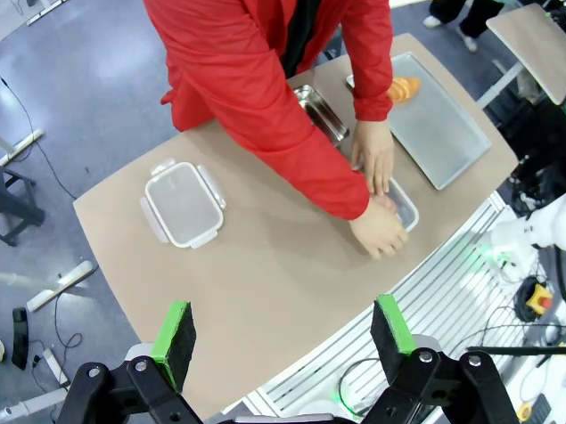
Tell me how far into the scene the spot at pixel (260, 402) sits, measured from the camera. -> roughly 72.1 centimetres
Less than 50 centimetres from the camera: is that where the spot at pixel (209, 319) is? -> nope
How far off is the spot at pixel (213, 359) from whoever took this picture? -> roughly 62.0 centimetres
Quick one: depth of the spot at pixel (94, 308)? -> roughly 139.1 centimetres
